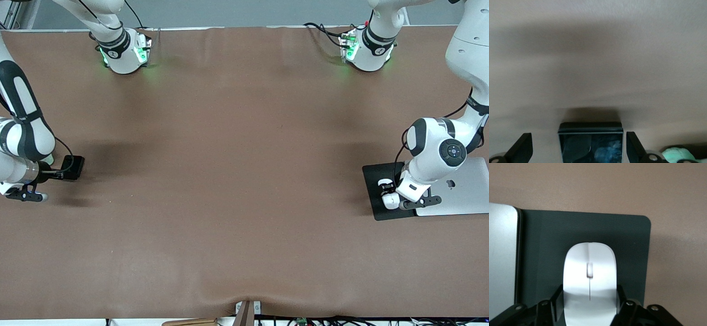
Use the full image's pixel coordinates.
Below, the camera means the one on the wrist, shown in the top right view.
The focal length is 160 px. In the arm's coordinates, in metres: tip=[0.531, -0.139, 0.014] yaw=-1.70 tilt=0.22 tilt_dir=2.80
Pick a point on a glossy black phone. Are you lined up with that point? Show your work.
Glossy black phone: at (591, 153)
Where the gripper would land: (580, 129)
Gap right in the image ≈ 0.011 m
Gap up in the image ≈ -0.030 m
Image right, in the arm's axes = (cos(yaw), sin(yaw)) = (cos(-1.70), sin(-1.70)) = (-0.129, -0.992)
Image up, in the arm's axes = (-sin(yaw), cos(yaw)) = (0.992, -0.129)
Move = gap right * image right + gap up * image up = 0.011 * (-0.129, -0.992) + (-0.030) * (0.992, -0.129) = (-0.031, -0.007) m
Target = tip + move = (0.531, -0.139) + (-0.031, -0.007) = (0.500, -0.146) m
Distance to move = sqrt((-0.031)^2 + (-0.007)^2) = 0.032 m
Lined up (within 0.02 m)? 0.032 >= 0.02, so no
